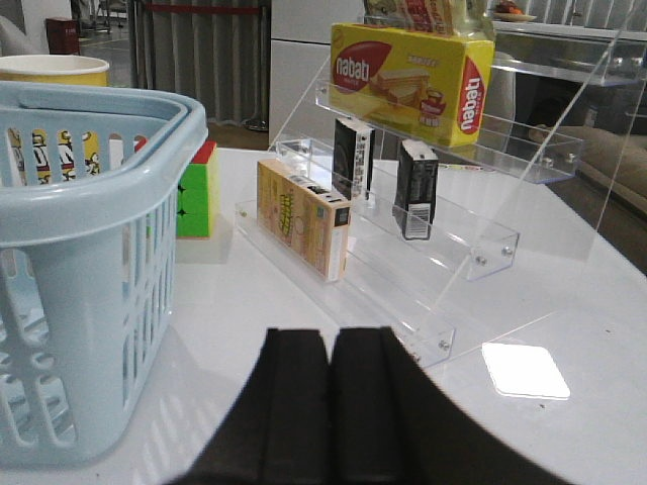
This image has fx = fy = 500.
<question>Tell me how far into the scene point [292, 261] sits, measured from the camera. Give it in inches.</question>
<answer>around 21.1in</answer>
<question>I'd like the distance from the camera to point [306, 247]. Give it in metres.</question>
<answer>around 0.512m</answer>
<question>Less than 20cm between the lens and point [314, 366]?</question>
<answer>yep</answer>
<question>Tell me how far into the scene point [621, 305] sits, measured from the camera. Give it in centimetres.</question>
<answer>around 50.5cm</answer>
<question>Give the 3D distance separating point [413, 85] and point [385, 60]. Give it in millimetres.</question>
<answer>around 46mm</answer>
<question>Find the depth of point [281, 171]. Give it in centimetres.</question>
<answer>around 54.3cm</answer>
